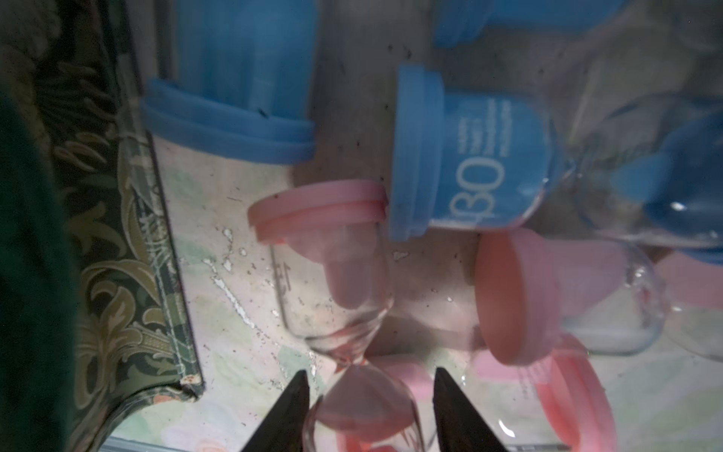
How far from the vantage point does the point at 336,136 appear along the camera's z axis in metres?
0.092

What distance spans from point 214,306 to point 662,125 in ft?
0.627

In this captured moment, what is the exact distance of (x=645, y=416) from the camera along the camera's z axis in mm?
133

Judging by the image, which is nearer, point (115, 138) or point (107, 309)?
point (115, 138)

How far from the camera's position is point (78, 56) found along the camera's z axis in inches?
3.26

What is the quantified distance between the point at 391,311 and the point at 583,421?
74 mm

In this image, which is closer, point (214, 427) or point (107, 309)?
point (107, 309)

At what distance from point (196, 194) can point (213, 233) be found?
1.7cm

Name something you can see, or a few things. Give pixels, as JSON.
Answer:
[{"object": "pink hourglass", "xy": [337, 297]}]

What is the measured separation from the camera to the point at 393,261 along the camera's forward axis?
0.361 feet

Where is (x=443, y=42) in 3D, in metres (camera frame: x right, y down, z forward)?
(0.023, -0.051, 0.073)

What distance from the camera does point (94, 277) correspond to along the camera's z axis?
10.9 centimetres

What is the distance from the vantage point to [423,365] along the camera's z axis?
0.429 feet

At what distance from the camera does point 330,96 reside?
0.284 ft

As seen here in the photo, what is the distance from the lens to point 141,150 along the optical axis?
0.322 ft

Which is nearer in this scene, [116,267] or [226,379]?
[116,267]

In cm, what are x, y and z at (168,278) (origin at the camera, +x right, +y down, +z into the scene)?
(-9.5, 2.1, 12.3)

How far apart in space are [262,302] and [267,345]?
28 mm
